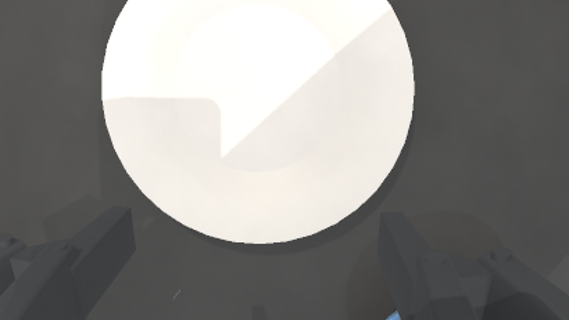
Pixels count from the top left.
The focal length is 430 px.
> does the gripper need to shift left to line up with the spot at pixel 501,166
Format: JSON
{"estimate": false}
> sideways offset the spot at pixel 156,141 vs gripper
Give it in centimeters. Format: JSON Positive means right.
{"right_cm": -6.6}
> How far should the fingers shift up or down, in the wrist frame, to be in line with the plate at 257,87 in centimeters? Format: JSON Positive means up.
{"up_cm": 2.6}
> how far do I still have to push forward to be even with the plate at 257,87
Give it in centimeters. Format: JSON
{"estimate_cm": 12.8}
